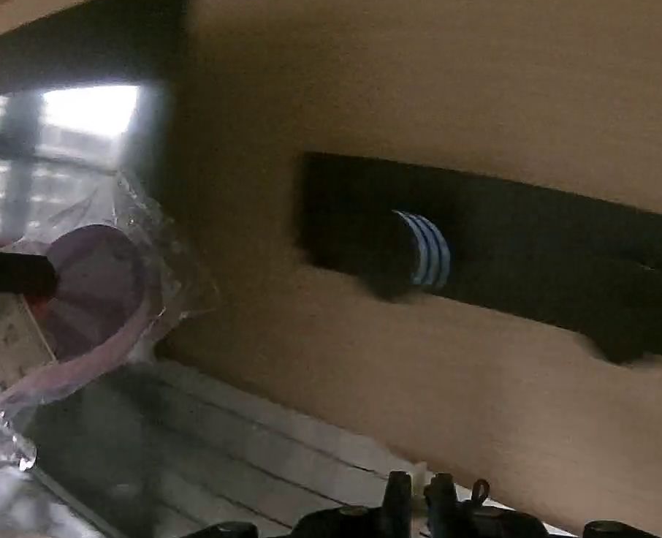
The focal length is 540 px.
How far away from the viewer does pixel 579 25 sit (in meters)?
0.292

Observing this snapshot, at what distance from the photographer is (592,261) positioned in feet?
0.989

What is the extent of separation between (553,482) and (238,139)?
353mm

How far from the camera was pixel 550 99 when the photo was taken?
30.7cm

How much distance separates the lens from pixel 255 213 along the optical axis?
1.411ft

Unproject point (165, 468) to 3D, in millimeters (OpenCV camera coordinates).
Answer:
(-171, 193, 497)

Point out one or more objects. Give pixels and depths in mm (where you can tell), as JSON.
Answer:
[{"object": "dark screen", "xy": [44, 105], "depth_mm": 396}, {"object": "white printed label", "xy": [4, 332]}, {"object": "black rail", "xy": [629, 273], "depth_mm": 288}]

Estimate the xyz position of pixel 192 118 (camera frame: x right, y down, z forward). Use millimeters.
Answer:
(-123, -133, 453)

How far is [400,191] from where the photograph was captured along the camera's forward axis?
1.181 ft

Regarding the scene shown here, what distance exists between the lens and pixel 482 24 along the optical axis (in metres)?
0.323

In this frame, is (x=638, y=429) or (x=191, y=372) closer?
(x=638, y=429)

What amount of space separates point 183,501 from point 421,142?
0.391 m

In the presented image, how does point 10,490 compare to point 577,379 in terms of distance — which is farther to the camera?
point 10,490

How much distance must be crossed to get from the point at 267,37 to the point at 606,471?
40.7 cm

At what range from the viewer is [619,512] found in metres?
0.297

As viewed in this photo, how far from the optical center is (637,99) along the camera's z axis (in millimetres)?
279

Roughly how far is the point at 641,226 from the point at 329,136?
0.728 ft
